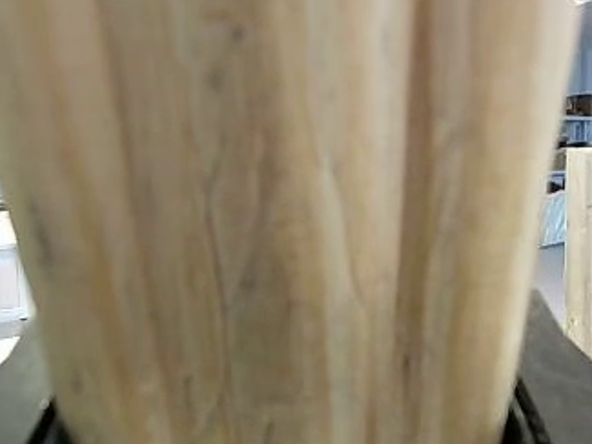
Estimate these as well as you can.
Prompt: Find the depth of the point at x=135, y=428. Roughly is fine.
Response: 56 mm

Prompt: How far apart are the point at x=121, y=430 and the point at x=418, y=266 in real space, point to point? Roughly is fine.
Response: 34 mm

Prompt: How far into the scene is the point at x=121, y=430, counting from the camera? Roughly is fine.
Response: 56 mm

